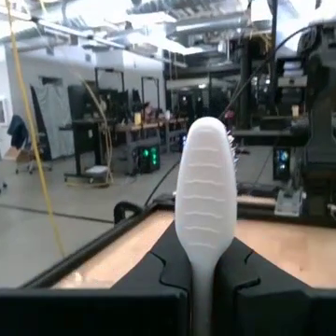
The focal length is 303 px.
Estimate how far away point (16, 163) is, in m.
5.715
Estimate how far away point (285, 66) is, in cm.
34.6
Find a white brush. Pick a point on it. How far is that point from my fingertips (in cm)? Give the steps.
Where the fingertips would meet: at (188, 224), depth ≈ 11.0 cm
White brush: at (204, 200), depth ≈ 7.9 cm
Forward = object depth - fingertip depth = 7.9 - 11.0 = -3.1 cm
Right of the fingertips ≈ 0.2 cm
Down from the fingertips ≈ -1.1 cm
Total distance = √(forward² + right² + down²) = √((-3.1)² + 0.2² + (-1.1)²) = 3.3 cm
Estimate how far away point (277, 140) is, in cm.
122.2
